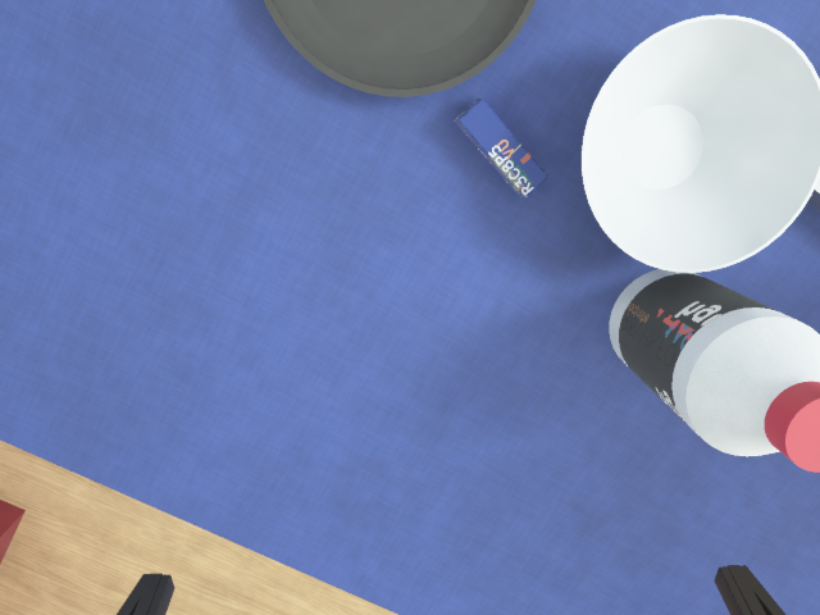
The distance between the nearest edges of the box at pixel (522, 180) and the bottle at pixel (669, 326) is 3 in.
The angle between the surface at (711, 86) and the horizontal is 47°.
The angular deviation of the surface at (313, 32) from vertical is 62°.
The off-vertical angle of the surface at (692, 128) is 89°.
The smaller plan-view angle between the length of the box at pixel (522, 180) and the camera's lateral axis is 47°.
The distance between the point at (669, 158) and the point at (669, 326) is 4 in.
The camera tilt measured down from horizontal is 74°.
